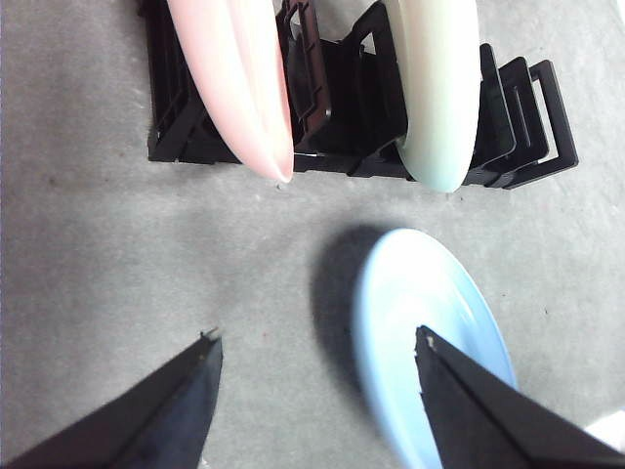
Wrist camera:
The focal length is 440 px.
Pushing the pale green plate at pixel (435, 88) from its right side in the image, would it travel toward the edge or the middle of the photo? The middle.
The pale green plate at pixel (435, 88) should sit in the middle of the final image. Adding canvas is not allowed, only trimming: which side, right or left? Left.
